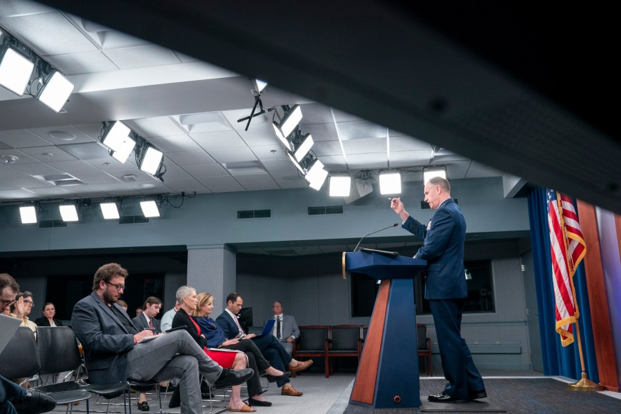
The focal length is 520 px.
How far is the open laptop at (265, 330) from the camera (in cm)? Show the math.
Endpoints: (254, 337), (274, 319)
True span ≈ 34.5 cm
Apparent span = √((274 − 254)² + (337 − 319)²) = 27 px
Distance = focal length × true span / apparent span = 520 × 34.5 / 27 = 664.4 cm
